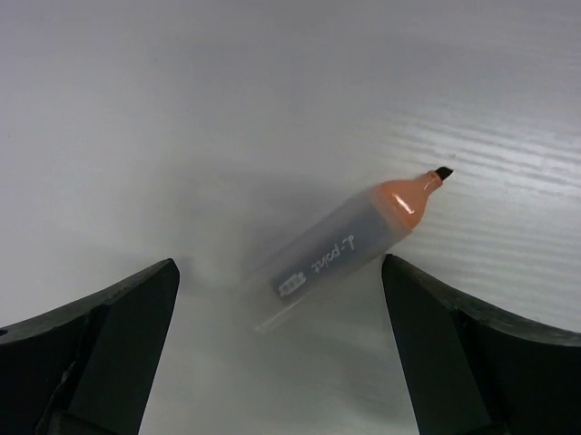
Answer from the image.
[request] Please work out how wide the highlighter located at column 376, row 217 is.
[reply] 1 inch.
[request] Tell me how long the highlighter located at column 376, row 217 is, end to end.
[reply] 4 inches.
[request] Estimate the camera's range to the highlighter located at column 376, row 217.
[reply] 6 inches.
